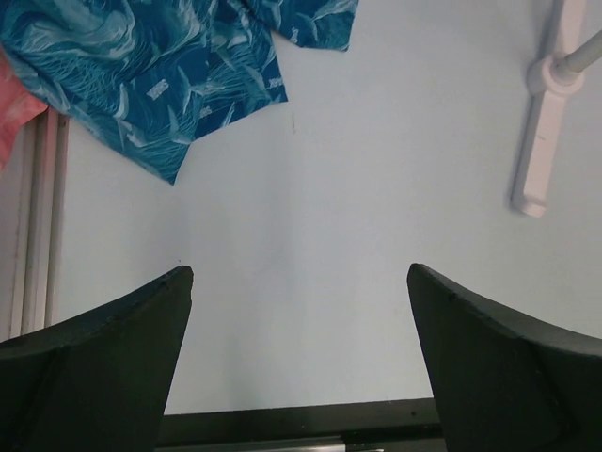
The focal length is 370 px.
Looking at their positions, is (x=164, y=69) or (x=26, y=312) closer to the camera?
(x=164, y=69)

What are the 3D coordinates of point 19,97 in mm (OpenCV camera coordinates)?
(-292, -134, 372)

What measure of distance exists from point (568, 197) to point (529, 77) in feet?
0.53

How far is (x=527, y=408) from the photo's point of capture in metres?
0.07

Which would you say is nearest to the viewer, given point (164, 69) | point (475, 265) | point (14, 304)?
point (164, 69)

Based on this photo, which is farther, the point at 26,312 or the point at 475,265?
the point at 475,265

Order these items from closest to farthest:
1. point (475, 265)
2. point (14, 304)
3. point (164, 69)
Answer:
1. point (164, 69)
2. point (14, 304)
3. point (475, 265)

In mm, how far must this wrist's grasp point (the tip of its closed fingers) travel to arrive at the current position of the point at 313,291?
263

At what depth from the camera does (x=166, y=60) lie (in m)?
0.34

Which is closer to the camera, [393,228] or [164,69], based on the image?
[164,69]

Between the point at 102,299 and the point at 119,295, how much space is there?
1.7 cm

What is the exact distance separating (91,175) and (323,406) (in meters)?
0.35

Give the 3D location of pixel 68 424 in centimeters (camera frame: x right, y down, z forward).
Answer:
(-4.6, 3.8, 7.0)

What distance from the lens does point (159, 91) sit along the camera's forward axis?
1.106 feet

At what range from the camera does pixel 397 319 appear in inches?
16.36

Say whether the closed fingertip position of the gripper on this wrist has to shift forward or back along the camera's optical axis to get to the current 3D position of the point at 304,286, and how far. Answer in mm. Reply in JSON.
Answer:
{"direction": "forward", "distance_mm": 257}

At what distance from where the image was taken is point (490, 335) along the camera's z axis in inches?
3.30

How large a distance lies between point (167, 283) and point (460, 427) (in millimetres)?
98

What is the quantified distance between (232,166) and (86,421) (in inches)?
14.00

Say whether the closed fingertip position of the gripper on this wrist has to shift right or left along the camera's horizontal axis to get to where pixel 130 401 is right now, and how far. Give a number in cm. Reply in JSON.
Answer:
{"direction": "left", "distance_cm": 4.3}

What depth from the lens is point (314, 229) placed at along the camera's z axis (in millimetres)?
416

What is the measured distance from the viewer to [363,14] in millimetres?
455

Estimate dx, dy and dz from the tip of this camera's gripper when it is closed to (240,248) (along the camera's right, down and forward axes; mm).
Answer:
(-68, 3, 253)

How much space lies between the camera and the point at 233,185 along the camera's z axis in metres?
0.41

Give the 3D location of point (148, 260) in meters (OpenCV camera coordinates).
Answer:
(-0.166, 0.034, 0.389)

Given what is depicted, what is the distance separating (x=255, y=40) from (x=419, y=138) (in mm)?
222

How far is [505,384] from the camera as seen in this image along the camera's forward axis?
0.257 feet
